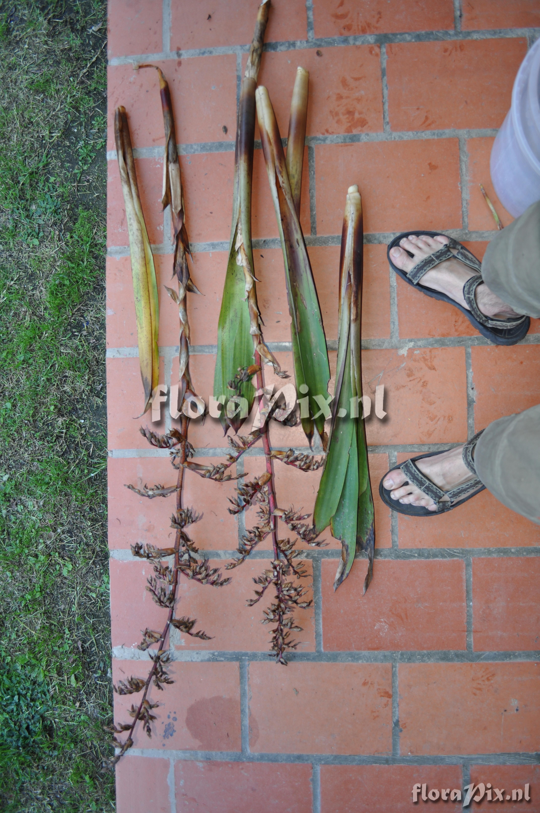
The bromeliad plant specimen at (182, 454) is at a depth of 0.963 meters.
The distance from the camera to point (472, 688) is 1.059 meters.
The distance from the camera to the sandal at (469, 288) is 1.025 meters.
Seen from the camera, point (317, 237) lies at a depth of 1.071 meters.
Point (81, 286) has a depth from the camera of 1.163 meters.
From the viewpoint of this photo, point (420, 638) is 1.066 meters away.
